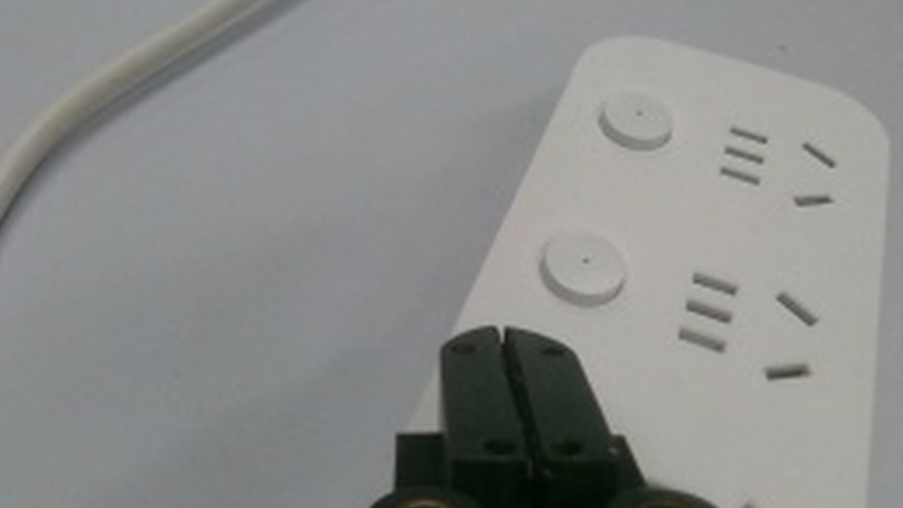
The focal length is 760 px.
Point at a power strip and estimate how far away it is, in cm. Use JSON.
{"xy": [684, 257], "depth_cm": 13.6}
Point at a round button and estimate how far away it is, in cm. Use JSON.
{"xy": [579, 257], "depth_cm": 13.3}
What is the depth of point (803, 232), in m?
0.141
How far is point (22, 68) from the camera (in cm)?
20.2
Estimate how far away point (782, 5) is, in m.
0.237
